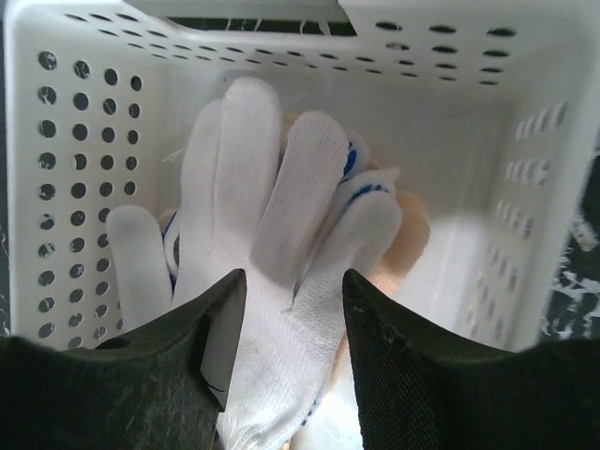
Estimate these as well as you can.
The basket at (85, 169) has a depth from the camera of 19.2 cm.
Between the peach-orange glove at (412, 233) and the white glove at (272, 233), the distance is 5.9 cm.
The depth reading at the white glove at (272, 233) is 15.5 cm.
